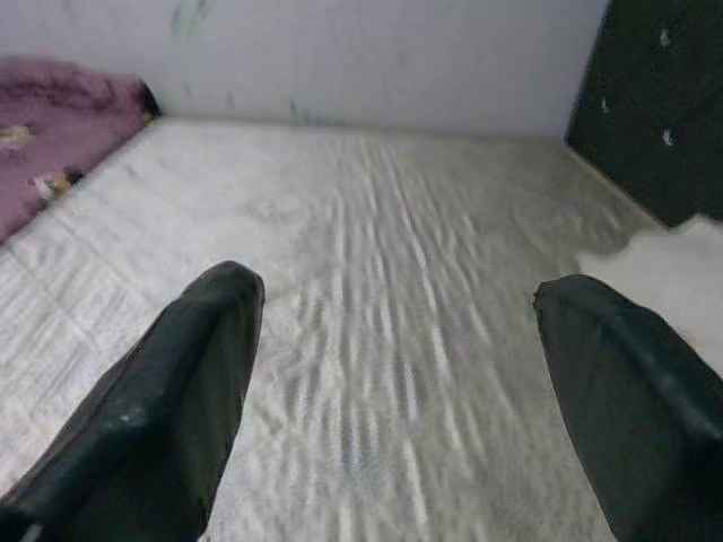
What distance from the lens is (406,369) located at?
0.607m

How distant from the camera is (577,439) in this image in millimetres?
86

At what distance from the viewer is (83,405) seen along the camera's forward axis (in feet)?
0.197

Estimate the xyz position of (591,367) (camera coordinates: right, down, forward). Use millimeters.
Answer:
(40, 18, 80)

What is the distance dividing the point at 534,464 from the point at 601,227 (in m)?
0.659

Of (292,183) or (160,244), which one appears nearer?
(160,244)

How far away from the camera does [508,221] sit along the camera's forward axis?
3.211 ft

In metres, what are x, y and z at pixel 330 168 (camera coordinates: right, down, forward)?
(-0.074, -0.239, 1.136)

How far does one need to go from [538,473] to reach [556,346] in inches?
18.87

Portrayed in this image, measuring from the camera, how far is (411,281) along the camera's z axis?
77.3 centimetres

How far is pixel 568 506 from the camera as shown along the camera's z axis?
18.48 inches

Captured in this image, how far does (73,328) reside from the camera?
2.065 feet

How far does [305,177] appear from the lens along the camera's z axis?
108.1 centimetres

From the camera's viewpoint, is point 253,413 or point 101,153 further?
point 101,153

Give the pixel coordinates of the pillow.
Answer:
[678,265]

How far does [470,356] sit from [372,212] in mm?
421

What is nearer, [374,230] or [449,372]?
[449,372]

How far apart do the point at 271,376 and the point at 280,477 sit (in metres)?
0.137
